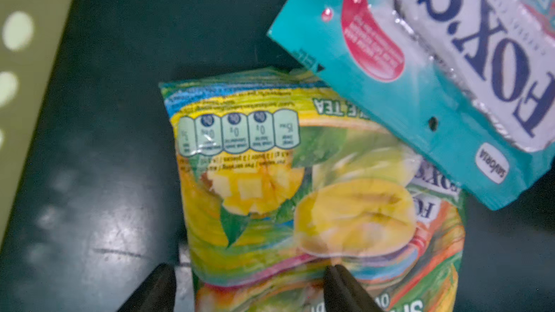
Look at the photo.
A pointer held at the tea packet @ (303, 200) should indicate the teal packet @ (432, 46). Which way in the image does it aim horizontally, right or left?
right

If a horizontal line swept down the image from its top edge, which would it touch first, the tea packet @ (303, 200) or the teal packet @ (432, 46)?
the teal packet

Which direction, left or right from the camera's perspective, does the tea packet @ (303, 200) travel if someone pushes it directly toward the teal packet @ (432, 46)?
right

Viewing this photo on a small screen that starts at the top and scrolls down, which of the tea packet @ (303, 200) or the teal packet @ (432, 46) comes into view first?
the teal packet

